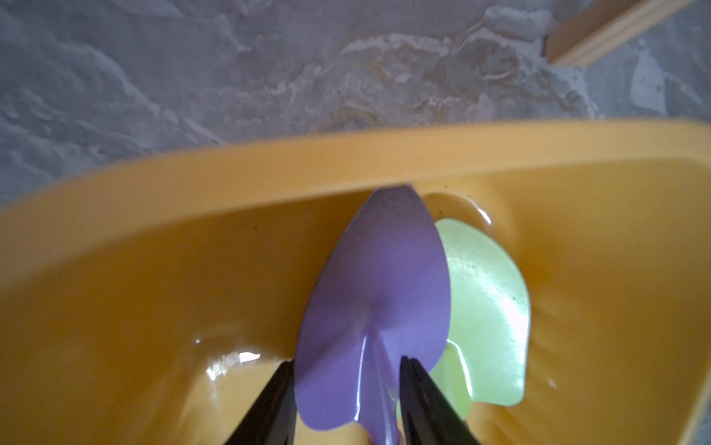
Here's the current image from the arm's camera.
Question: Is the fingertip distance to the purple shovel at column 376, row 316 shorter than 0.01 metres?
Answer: no

